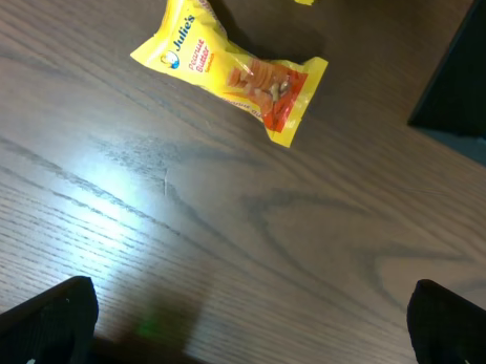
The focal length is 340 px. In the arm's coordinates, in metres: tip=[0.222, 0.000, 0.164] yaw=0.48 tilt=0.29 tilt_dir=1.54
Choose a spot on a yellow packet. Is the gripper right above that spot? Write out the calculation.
Yellow packet: pixel (190, 52)
Going straight down, the gripper lands at: (216, 173)
Offset right in the image ≈ -0.017 m
Offset up in the image ≈ 0.083 m
Image right, in the arm's axes = (cos(yaw), sin(yaw)) = (cos(0.48), sin(0.48)) = (0.887, 0.462)
Image up, in the arm's axes = (-sin(yaw), cos(yaw)) = (-0.462, 0.887)
Move = offset right × image right + offset up × image up = -0.017 × (0.887, 0.462) + 0.083 × (-0.462, 0.887) = (-0.053, 0.066) m
Goal = tip + move = (0.222, 0.000) + (-0.053, 0.066) = (0.169, 0.066) m
Length of the move = √((-0.053)² + 0.066²) = 0.085 m
Lined up (within 0.02 m)? 0.085 ≥ 0.02, so no
